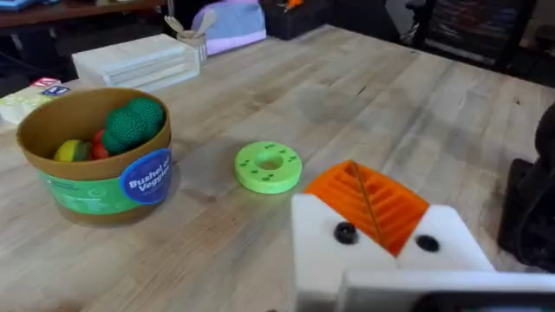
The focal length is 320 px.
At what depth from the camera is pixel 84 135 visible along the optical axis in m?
0.39

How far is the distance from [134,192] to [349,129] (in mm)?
352

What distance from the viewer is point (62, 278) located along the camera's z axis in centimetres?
30.0

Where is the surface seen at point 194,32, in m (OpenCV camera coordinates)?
(-0.171, -0.270, 0.672)

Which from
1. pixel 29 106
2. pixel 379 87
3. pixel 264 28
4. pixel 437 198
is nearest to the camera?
pixel 437 198

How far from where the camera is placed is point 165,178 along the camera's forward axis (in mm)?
356

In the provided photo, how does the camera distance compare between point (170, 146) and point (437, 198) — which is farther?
point (437, 198)

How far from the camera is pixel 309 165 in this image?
1.485 ft

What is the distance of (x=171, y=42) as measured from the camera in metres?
0.64

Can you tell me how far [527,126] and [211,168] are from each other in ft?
1.91

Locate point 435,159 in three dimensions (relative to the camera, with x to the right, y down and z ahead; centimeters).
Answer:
(24.8, 0.0, 48.7)

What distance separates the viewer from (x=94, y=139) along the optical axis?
1.245ft

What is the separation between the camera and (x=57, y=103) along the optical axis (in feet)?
1.15

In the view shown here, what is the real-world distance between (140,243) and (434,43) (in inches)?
71.99

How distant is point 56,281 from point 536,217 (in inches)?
20.55

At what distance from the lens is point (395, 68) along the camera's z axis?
75.3 cm

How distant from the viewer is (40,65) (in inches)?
52.93

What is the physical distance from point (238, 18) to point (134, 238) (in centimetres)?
58.7

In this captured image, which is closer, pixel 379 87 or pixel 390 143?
pixel 390 143

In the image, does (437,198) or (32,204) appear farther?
(437,198)

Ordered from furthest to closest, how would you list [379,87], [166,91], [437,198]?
[379,87]
[166,91]
[437,198]

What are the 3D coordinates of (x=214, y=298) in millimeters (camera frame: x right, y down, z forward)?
(-56, 130, 293)

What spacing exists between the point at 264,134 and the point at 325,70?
298mm
